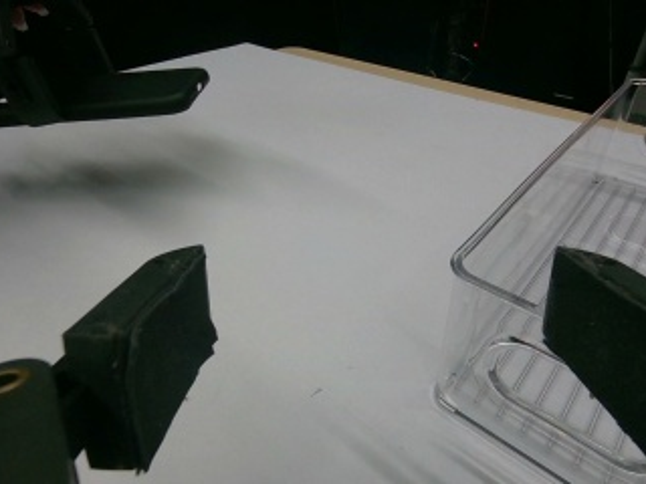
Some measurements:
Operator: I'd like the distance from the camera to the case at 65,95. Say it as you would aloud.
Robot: Twenty-nine centimetres
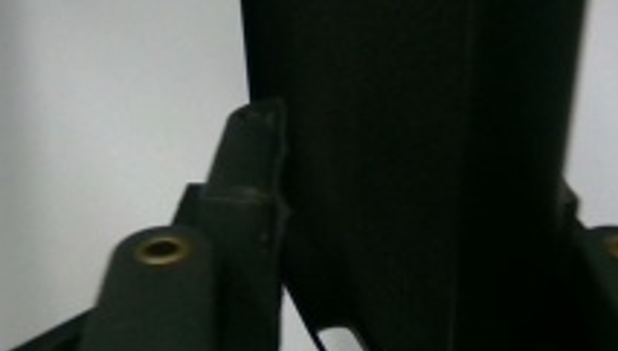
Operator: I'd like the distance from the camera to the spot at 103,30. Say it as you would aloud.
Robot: Twenty-five centimetres
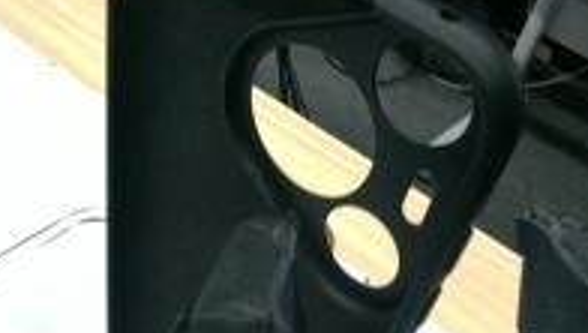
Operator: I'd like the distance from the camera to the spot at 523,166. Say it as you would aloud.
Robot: One hundred forty-eight centimetres
